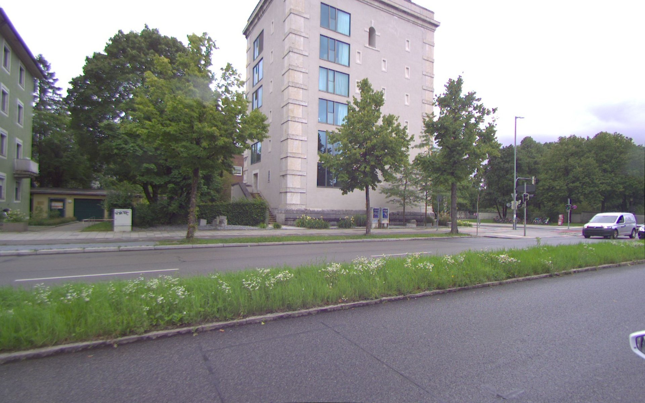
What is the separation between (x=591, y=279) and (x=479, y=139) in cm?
1862

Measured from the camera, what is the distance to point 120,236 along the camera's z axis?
14.9m

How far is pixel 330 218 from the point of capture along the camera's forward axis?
29.8m

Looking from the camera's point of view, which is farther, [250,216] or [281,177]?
[281,177]

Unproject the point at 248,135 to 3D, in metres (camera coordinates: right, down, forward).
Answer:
(-3.41, -2.91, 14.67)

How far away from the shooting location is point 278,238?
16.3 meters

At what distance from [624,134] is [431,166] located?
164 feet

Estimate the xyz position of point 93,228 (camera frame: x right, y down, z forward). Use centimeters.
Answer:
(-1229, 125, 1753)

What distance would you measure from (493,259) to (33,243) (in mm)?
15483

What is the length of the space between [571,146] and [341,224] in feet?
161

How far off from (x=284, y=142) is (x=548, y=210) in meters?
53.0

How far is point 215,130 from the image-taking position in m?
12.9

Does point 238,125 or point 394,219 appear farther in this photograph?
point 394,219

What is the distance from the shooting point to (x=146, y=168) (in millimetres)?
18858

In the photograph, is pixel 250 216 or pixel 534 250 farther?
pixel 250 216

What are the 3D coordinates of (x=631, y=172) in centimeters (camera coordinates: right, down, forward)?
(4672, -461, 5040)

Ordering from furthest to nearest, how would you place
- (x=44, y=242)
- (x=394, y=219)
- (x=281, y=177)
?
(x=394, y=219) > (x=281, y=177) > (x=44, y=242)

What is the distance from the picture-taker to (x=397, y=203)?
29.5m

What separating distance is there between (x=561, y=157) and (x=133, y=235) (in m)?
62.0

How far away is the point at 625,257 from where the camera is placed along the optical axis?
33.2ft

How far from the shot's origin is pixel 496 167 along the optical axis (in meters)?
59.1

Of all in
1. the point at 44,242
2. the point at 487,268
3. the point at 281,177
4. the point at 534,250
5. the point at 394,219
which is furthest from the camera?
the point at 394,219

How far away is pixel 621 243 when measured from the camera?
36.6 ft
